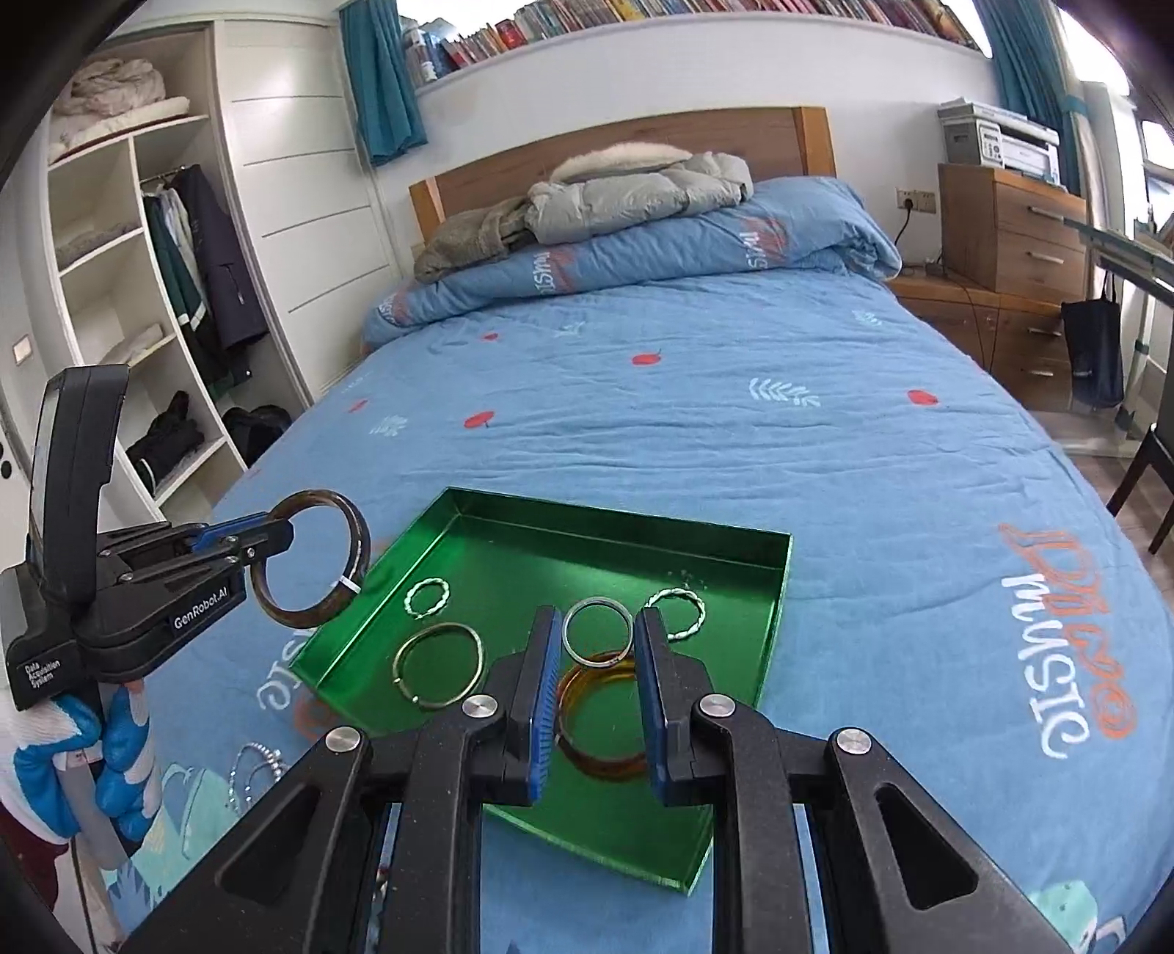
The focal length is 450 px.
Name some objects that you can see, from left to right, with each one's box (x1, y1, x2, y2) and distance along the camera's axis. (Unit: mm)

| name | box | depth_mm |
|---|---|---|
| green metal tray | [291, 488, 791, 892] | 360 |
| gray jacket | [525, 153, 753, 245] | 989 |

